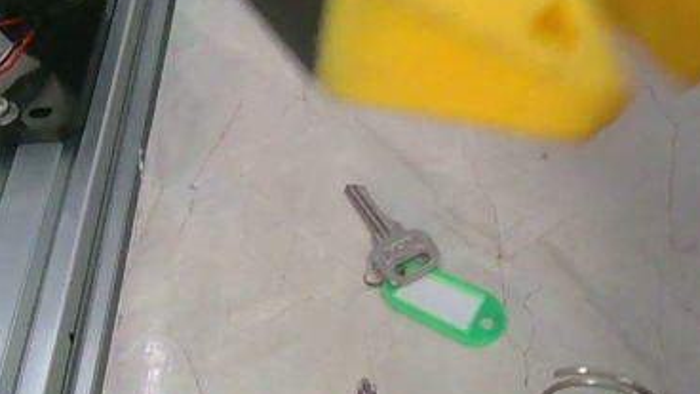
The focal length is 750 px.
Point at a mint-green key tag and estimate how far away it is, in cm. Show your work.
Location: (444, 301)
Edges: (408, 285), (502, 330)
Apparent size = sqrt((502 - 408)**2 + (330 - 285)**2) = 104 px
Actual size ~ 3.9 cm
Distance from the camera = focal length * actual size / apparent size = 750 * 3.9 / 104 = 28.1 cm
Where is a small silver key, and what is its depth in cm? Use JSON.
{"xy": [406, 254], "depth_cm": 29.4}
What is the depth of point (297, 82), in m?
0.35
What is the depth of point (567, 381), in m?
0.26
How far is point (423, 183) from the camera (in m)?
0.32
